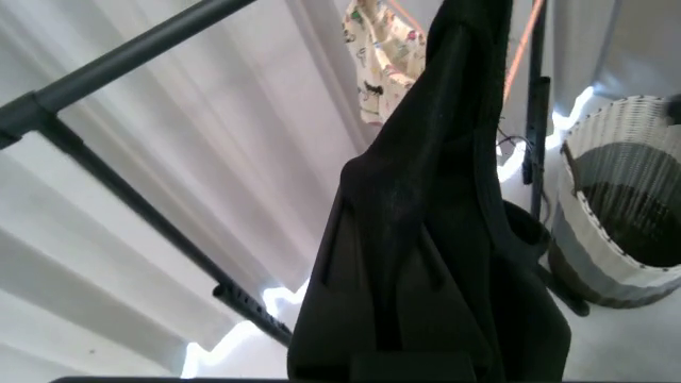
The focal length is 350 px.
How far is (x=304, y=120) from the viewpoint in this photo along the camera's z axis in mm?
979

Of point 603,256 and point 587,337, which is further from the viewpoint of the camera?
point 587,337

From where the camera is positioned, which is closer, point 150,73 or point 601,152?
point 150,73

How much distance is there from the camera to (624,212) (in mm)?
1051

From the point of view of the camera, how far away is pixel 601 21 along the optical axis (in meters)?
1.326

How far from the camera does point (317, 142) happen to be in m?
1.040

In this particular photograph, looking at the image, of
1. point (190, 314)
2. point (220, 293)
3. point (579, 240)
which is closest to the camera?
point (220, 293)

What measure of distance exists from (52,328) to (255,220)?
64.0 centimetres

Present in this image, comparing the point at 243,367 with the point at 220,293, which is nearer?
the point at 220,293

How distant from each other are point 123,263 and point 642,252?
148.7 centimetres

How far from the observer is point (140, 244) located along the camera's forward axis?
96.2 cm

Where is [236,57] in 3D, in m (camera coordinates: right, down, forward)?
(-0.237, -0.312, 0.805)

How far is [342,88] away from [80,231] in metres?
0.784

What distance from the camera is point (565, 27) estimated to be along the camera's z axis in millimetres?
1269

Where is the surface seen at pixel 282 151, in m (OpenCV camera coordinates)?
(-0.162, -0.117, 1.006)

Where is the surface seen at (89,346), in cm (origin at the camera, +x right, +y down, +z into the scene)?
(-77.3, 48.2, 106.6)

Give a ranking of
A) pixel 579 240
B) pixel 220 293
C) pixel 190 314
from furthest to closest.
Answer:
1. pixel 190 314
2. pixel 579 240
3. pixel 220 293

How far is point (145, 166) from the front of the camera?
34.51 inches

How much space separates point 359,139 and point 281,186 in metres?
0.288

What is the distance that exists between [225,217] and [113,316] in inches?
18.44

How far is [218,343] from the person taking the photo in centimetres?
133.6

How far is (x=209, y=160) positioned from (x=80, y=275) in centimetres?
47.9

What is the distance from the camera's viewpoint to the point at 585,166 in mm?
1031
